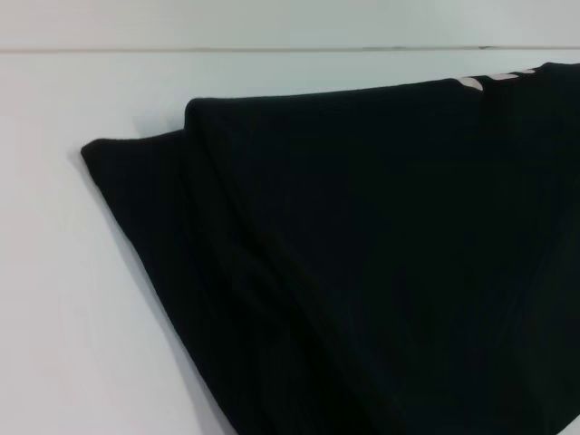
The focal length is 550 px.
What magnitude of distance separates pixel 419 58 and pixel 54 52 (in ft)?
0.91

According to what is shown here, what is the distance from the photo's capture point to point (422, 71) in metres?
0.44

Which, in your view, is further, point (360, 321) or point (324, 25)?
point (324, 25)

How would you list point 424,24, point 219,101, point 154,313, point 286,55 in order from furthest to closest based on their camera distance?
point 424,24, point 286,55, point 219,101, point 154,313

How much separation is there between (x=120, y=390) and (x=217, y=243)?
0.08 meters

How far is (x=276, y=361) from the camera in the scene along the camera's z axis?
0.761 ft

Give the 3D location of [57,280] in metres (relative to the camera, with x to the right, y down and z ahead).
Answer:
(-0.091, 0.024, 0.224)

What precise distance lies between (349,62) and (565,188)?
176 mm

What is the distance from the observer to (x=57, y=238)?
235 millimetres

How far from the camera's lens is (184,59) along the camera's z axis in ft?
1.12

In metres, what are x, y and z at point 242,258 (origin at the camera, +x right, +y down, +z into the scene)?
(-0.019, 0.017, 0.251)

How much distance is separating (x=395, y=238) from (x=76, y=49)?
0.21 m

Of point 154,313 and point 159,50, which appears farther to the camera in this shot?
point 159,50

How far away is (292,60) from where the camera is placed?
1.254ft

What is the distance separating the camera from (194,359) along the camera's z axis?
0.732ft

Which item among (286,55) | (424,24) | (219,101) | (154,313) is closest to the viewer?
(154,313)

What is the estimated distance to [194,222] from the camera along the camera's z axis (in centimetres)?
26.1

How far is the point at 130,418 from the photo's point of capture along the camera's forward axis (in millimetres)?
202

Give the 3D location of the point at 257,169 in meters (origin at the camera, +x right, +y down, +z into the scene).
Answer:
(-0.014, -0.026, 0.286)

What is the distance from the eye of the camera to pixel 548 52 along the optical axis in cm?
55.2

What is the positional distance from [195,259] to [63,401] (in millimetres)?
80

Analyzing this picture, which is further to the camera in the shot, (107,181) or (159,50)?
(159,50)

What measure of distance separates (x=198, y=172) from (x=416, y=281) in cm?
12.6
